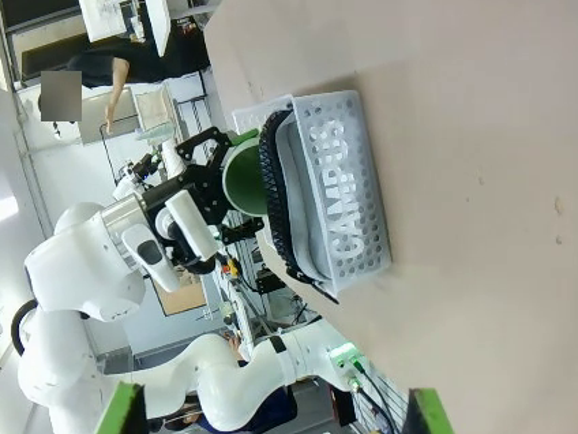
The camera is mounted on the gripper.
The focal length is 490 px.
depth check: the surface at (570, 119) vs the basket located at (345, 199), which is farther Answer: basket located at (345, 199)
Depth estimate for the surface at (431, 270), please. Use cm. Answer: 45.0
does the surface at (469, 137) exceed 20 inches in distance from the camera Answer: No.
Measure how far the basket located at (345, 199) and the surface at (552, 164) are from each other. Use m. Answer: 0.251
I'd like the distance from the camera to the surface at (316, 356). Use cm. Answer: 104.2
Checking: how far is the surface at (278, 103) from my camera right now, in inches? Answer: 20.4
